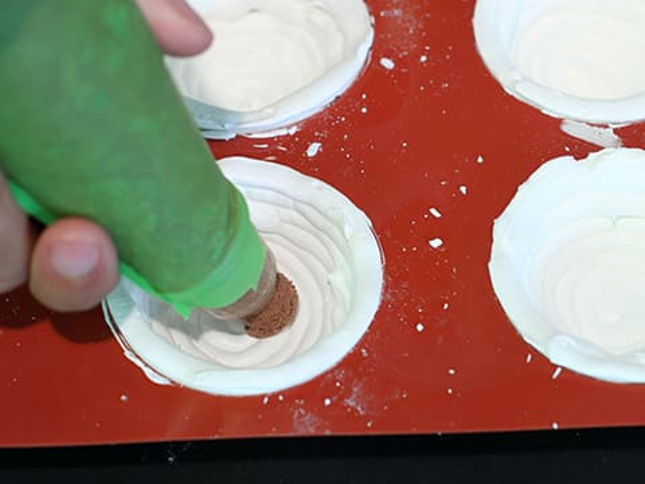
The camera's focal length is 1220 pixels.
Query: Would you mind estimating how wide the white cream swirl at column 300, row 254 is (metres)?
Result: 0.068
Query: Camera distance of the white cream swirl at column 300, row 254 (metres)?
Result: 0.345
